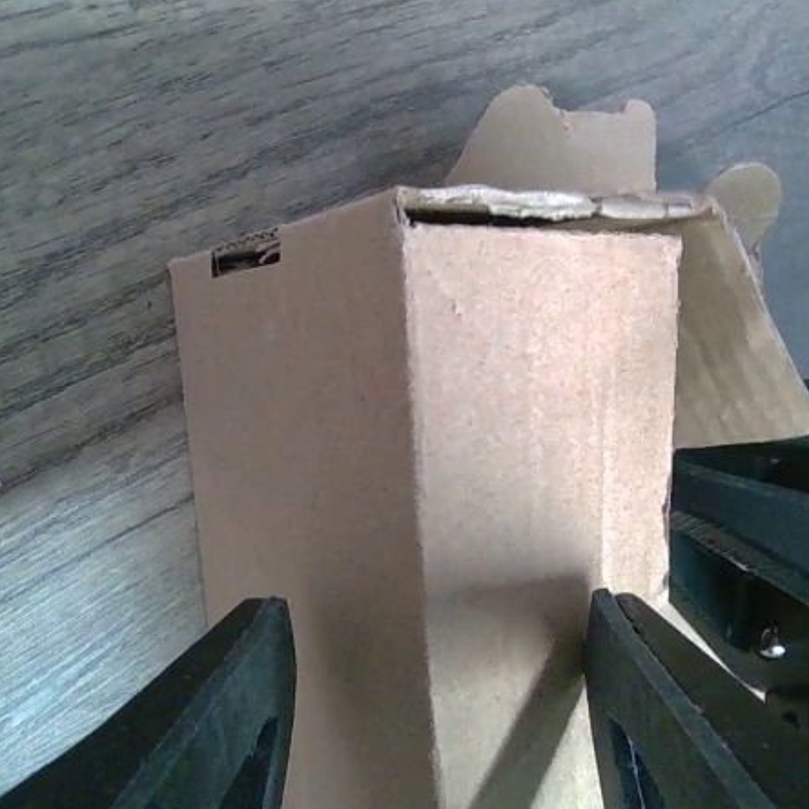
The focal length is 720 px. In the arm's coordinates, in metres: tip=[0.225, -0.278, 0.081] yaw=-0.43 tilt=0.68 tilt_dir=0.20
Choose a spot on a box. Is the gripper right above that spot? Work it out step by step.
Box: pixel (438, 403)
Spot straight below the gripper: (440, 638)
Error right in the image ≈ -0.009 m
Error up in the image ≈ 0.032 m
Image right, in the arm's axes = (cos(yaw), sin(yaw)) = (cos(-0.43), sin(-0.43)) = (0.909, -0.417)
Image up, in the arm's axes = (-sin(yaw), cos(yaw)) = (0.417, 0.909)
Move = error right × image right + error up × image up = -0.009 × (0.909, -0.417) + 0.032 × (0.417, 0.909) = (0.005, 0.033) m
New position = tip + move = (0.225, -0.278) + (0.005, 0.033) = (0.230, -0.245) m
Distance to move = √(0.005² + 0.033²) = 0.033 m
Lined up (within 0.02 m)? 0.033 ≥ 0.02, so no
